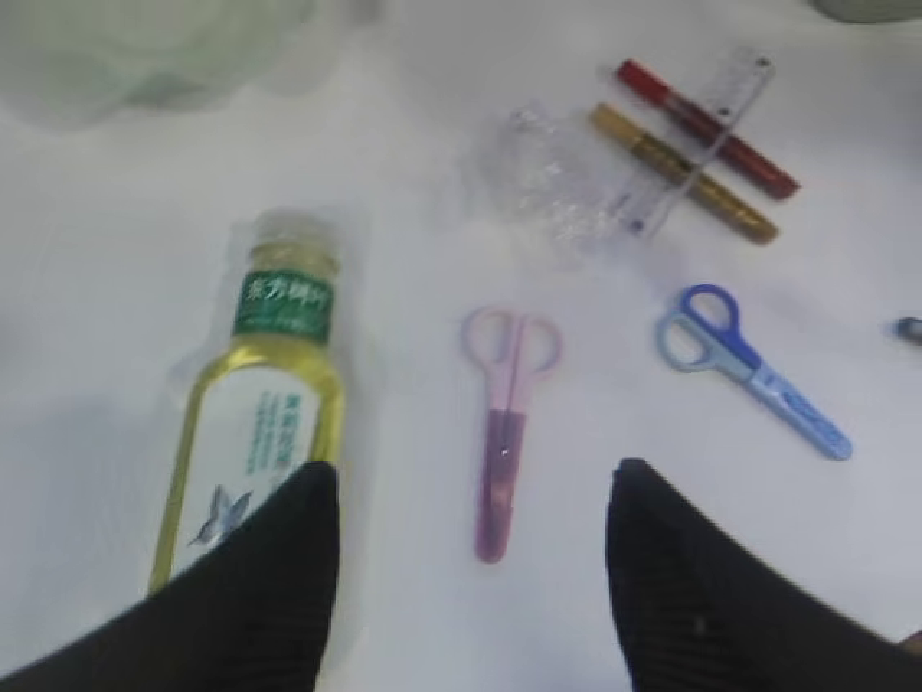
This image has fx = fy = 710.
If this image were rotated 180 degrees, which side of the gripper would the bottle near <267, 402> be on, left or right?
right
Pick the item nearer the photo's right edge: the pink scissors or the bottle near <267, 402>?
the pink scissors
